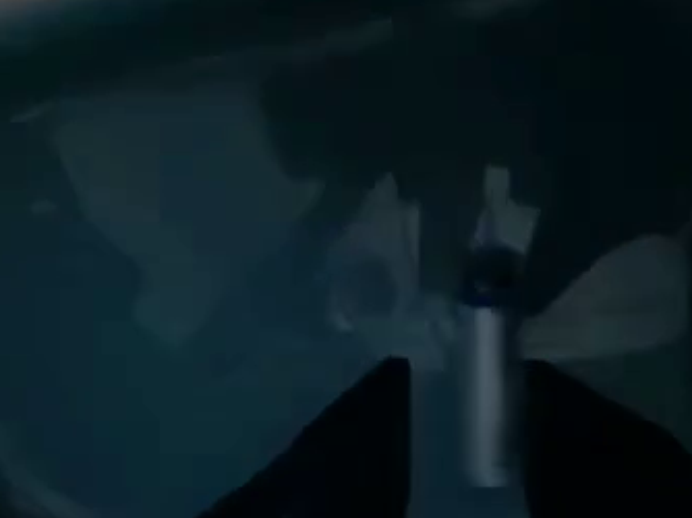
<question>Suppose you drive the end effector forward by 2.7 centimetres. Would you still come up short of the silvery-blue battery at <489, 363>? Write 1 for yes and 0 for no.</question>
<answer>0</answer>
